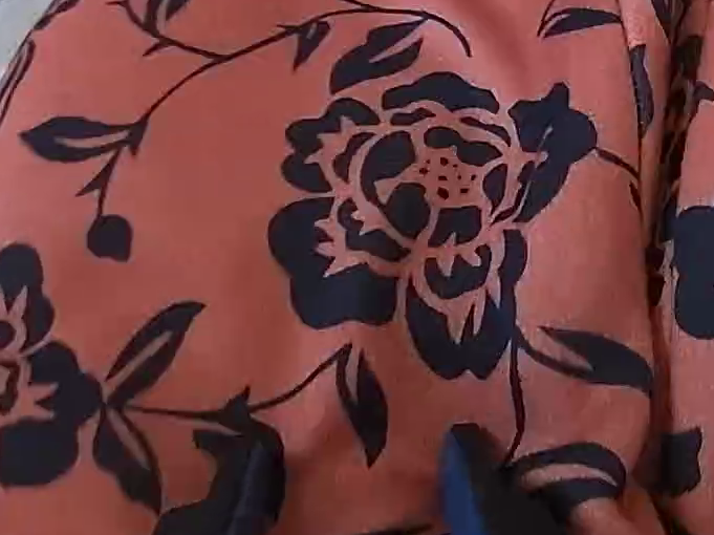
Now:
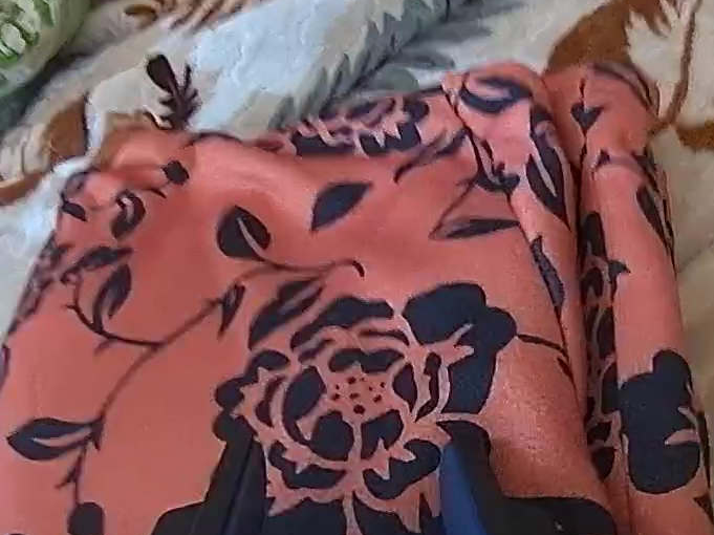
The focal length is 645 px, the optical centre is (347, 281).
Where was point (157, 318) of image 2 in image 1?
[222, 30]
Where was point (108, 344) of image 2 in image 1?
[160, 47]
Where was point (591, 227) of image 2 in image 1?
[689, 48]
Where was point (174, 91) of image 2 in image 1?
out of view
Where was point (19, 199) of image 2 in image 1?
out of view
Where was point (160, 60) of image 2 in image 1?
out of view
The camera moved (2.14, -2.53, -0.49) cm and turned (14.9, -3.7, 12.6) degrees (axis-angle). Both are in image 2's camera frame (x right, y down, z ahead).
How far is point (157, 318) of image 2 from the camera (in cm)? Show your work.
In image 1: (222, 30)
Lens distortion: too large to triangulate
Depth by eye ≈ 18.9 cm
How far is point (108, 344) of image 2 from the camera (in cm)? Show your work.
In image 1: (160, 47)
Lens distortion: too large to triangulate
Depth by eye ≈ 18.5 cm
